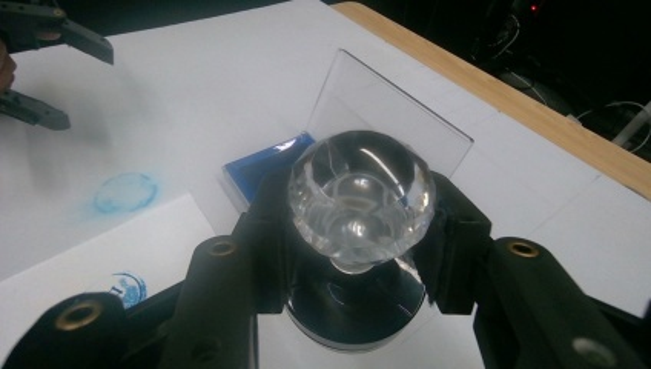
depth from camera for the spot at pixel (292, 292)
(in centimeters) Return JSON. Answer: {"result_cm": 9.1}
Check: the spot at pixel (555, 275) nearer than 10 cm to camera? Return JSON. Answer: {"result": true}
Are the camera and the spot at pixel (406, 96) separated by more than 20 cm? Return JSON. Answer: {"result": true}
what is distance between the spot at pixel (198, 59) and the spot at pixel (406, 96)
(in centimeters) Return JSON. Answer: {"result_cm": 30.5}
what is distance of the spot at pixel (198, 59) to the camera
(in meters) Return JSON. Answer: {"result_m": 0.427}
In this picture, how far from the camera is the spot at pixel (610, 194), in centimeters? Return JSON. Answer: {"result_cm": 31.5}
